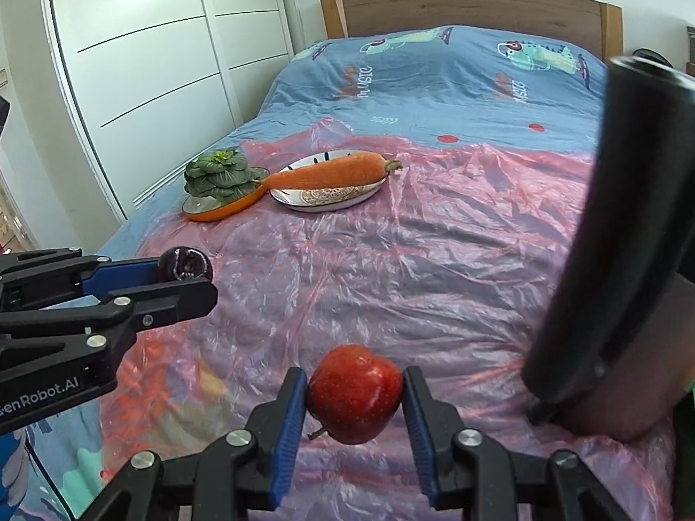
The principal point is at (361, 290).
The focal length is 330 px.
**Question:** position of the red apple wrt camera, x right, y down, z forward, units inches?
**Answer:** (0.0, 1.3, 4.1)

